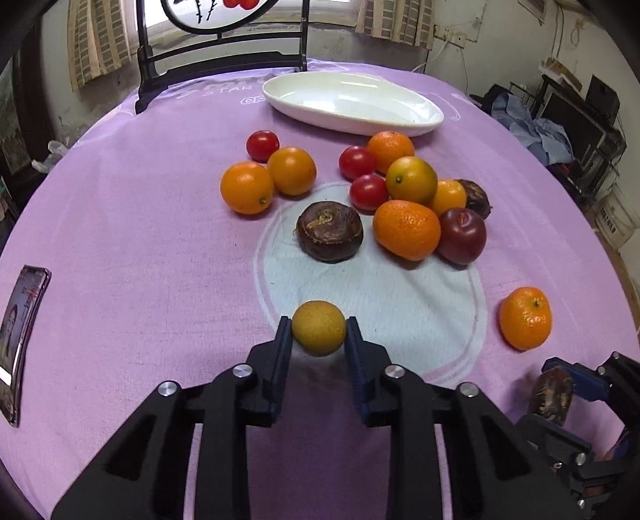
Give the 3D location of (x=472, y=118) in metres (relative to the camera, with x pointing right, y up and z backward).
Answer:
(0.303, 0.280, -0.364)

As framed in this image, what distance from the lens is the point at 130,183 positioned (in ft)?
0.627

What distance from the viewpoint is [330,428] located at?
9.8cm

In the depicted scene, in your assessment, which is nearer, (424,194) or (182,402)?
(182,402)

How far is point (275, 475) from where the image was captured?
0.269ft

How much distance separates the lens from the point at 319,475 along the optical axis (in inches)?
3.28

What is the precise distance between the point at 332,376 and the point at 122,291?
14.6 cm

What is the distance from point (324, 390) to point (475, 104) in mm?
1463

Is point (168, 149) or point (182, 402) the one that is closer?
point (182, 402)

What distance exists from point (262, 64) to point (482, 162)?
1.483 ft

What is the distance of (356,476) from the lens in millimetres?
84

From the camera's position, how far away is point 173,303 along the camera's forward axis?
12.9cm

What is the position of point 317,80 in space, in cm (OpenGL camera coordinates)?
(-0.3, 30.9, -34.7)

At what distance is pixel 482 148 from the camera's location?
0.290 metres

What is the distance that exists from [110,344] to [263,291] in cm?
11.0

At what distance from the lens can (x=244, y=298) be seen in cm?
13.6

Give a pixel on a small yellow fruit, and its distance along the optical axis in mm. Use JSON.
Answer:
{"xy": [318, 327], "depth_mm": 106}

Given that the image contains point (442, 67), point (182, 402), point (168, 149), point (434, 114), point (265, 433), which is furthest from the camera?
point (442, 67)
